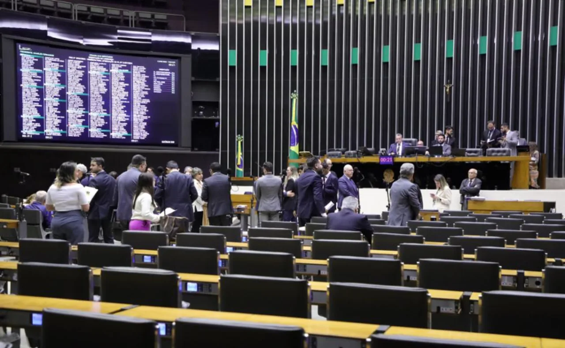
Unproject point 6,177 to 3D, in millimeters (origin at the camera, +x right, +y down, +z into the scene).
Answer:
(-6837, 93, 13930)

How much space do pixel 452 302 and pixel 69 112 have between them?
12810mm

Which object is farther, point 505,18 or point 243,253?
point 505,18

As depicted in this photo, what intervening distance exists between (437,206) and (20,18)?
10711mm

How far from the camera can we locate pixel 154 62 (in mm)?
15547

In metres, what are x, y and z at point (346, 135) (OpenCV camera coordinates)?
(2.07, -1.23, 18.11)

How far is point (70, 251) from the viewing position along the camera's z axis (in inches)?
168

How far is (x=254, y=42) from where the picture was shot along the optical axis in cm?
1856

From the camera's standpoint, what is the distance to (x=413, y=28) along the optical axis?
56.5 feet

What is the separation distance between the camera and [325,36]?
1819 cm

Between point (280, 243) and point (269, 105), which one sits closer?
point (280, 243)

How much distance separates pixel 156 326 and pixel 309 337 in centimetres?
66

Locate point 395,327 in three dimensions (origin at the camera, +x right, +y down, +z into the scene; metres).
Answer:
(0.48, 0.65, 2.40)

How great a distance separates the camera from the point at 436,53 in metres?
17.0

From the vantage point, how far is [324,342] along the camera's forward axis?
2.28 metres

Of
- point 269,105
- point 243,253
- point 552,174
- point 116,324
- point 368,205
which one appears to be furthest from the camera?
point 269,105

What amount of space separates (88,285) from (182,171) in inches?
568

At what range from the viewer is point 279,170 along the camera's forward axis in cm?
1870

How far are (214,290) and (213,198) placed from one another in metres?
4.86

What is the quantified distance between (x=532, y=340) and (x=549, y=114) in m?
14.8

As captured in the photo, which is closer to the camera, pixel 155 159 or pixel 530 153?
pixel 530 153

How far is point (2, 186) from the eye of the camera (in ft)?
45.5

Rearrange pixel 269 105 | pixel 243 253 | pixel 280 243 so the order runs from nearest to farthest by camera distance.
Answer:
1. pixel 243 253
2. pixel 280 243
3. pixel 269 105
